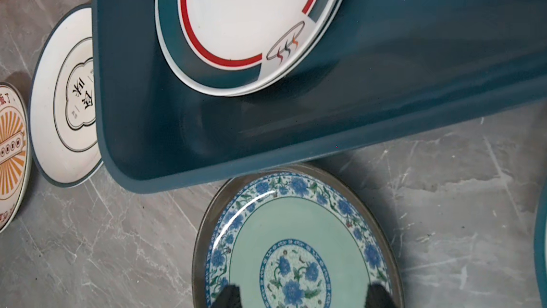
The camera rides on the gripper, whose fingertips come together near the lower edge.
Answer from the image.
> What's the spacing between the jaw tips and the teal plate near x=290, y=237?
0.130 m
